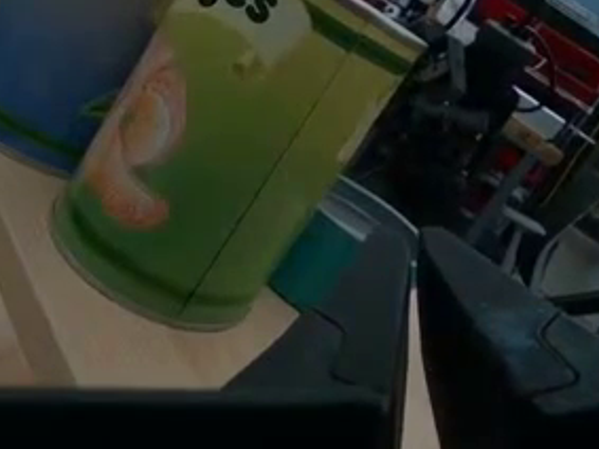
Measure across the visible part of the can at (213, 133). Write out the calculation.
Actual size ≈ 5.7 cm
Edge pixels: (132, 81), (319, 201)
Apparent size = √((319 - 132)² + (201 - 81)²) = 222 px
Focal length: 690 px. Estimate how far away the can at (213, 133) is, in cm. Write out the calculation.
Depth = focal length × actual size / apparent size = 690 × 5.7 / 222 = 17.7 cm
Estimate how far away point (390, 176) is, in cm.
76.2
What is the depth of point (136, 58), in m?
0.196
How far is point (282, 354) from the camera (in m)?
0.065
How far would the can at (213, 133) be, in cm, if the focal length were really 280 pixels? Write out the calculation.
Depth = focal length × actual size / apparent size = 280 × 5.7 / 222 = 7.2 cm
